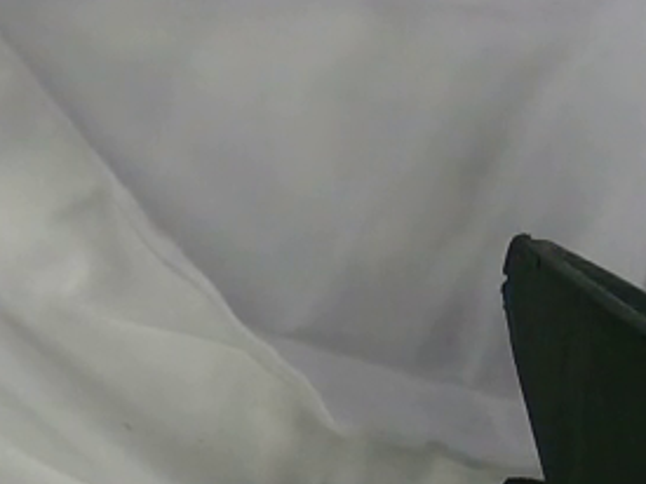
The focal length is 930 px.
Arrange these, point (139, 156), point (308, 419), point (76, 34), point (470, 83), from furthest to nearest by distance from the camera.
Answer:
point (308, 419), point (470, 83), point (139, 156), point (76, 34)

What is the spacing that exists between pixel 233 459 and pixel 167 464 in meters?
0.02

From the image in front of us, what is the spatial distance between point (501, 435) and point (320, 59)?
18.5cm

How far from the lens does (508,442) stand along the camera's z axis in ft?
1.27

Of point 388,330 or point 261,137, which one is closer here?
point 261,137

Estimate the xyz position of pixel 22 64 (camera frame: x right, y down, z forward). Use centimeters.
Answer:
(-7.7, -4.5, 22.8)

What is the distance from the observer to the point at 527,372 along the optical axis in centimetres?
14.3

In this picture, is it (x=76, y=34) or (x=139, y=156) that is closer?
(x=76, y=34)

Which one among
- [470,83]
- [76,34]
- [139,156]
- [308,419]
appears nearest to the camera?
[76,34]

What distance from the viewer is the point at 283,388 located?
1.038 feet

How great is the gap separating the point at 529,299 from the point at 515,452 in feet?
0.86

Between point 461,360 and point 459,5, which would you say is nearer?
point 459,5

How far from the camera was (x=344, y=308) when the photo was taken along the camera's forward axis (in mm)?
316

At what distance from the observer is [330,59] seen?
274 millimetres

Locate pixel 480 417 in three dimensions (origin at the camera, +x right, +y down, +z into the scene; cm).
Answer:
(6.0, 6.7, 37.2)

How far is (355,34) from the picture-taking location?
274 mm

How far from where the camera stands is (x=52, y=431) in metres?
0.28

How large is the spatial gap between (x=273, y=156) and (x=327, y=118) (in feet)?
0.07

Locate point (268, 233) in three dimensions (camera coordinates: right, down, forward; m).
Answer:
(-0.017, -0.003, 0.288)

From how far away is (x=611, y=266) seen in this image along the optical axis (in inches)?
14.93

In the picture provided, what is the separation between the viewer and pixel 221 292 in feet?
0.94

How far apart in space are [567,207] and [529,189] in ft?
0.07

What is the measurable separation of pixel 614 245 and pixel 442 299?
0.08 m
